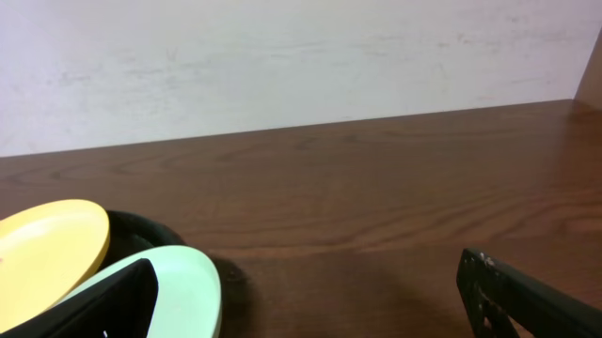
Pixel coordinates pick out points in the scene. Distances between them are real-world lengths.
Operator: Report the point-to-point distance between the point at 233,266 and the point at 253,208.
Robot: Roughly 10 cm
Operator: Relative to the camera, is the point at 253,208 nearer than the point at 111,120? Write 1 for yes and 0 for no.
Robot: 1
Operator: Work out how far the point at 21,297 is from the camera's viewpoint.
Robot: Roughly 30 cm
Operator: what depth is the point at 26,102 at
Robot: Roughly 58 cm
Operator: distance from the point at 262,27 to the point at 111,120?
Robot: Roughly 36 cm
